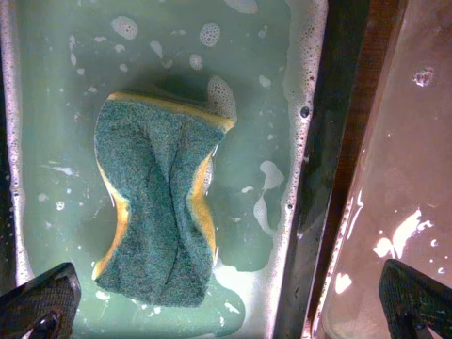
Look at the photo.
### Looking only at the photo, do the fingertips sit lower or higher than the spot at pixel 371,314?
Higher

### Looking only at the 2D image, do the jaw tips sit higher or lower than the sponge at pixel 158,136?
Lower

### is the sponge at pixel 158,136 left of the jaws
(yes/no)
Yes

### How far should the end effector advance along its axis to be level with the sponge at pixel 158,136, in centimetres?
7.6

